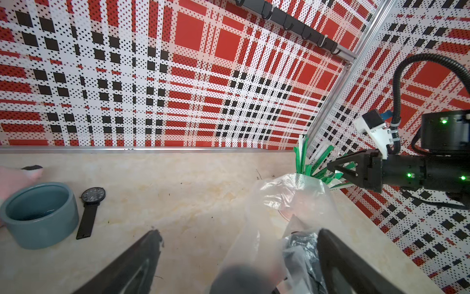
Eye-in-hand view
After a vertical cut through the gripper's center, which piece, left or right, should I keep to hold on to the squat grey-blue mug?
=> left
To hold on to the squat grey-blue mug for as long as possible while panning, which way should the camera go, right or left?
=> left
If the gripper must move away from the black wristwatch, should it shift left or right in this view?
=> right
A puck slides from the black wristwatch horizontally toward the left border of the image. Will it go over the image's central vertical line?
=> no
